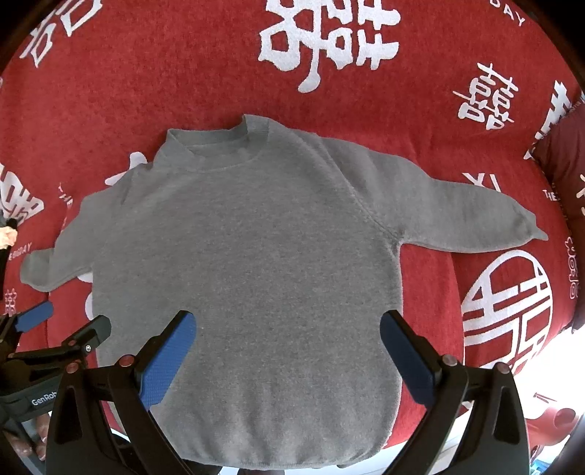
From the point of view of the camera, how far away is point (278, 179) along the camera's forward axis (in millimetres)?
300

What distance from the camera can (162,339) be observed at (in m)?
0.080

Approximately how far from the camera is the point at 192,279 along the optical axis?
0.816ft

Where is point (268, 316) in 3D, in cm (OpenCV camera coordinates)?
(-2.0, 7.3, 22.8)

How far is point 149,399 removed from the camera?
0.189ft

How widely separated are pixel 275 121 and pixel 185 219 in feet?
0.626

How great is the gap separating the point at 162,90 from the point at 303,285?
31.6 centimetres

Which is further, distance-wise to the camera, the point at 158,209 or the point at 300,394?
the point at 158,209

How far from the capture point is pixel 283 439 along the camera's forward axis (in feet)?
0.606

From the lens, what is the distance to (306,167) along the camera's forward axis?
0.298m

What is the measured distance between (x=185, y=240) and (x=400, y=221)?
29.2cm

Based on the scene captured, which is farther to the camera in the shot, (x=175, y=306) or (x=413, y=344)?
(x=175, y=306)

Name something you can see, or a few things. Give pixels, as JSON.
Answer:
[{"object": "dark red cushion", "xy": [563, 161]}, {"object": "sweatshirt hem", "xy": [372, 446]}]

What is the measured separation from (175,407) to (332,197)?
34.0 cm

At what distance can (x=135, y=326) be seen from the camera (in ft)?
0.748

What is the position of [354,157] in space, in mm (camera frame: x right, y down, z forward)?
(100, -133, 307)

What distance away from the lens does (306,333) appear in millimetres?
219

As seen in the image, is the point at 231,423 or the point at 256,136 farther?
the point at 256,136
